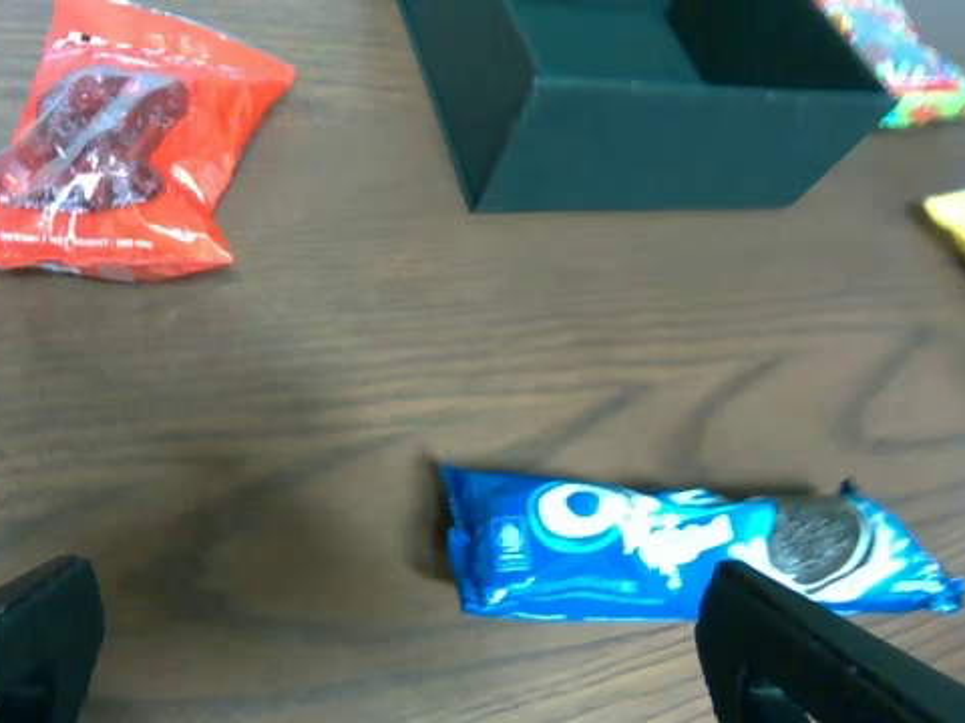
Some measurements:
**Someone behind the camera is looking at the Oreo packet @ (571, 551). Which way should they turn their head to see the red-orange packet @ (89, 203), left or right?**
Left.

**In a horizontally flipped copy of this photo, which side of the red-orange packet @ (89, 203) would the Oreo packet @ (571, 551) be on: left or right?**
Left.

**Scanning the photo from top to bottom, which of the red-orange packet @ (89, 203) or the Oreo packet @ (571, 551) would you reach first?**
The red-orange packet.

